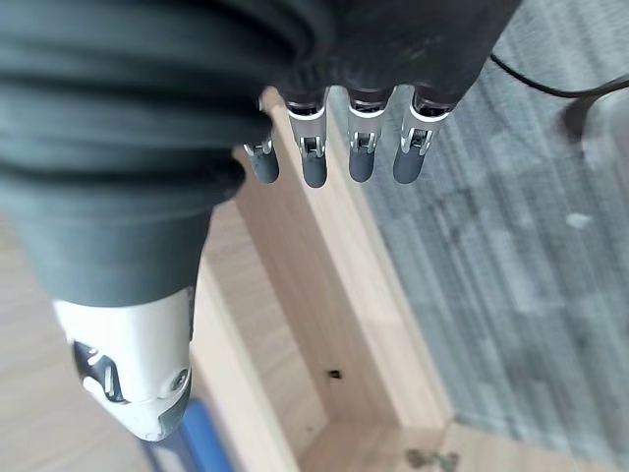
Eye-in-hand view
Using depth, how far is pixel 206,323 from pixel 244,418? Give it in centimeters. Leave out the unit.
14.0
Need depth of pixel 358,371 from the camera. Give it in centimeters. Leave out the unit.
76.2
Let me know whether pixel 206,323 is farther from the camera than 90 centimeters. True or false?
False.
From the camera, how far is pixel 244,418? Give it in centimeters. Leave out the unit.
42.5
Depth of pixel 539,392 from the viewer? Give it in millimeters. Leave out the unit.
601
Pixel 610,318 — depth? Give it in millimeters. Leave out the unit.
511
